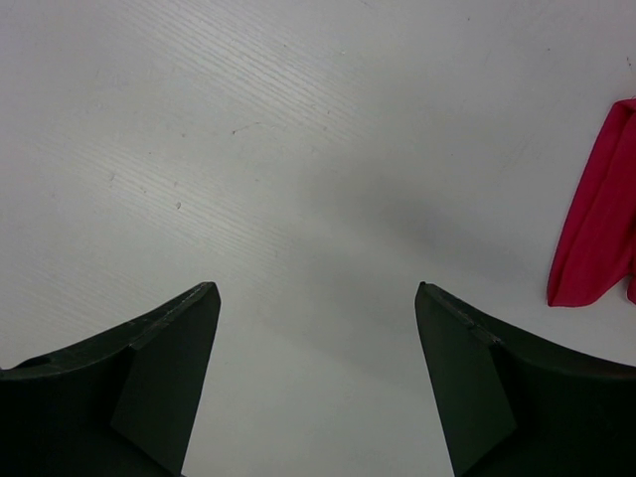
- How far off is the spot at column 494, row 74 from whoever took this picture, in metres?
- 0.26 metres
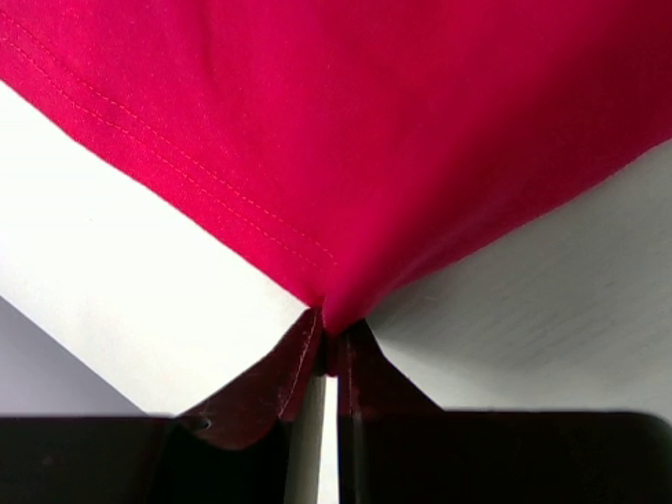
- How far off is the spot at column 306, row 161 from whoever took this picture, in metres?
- 0.12 metres
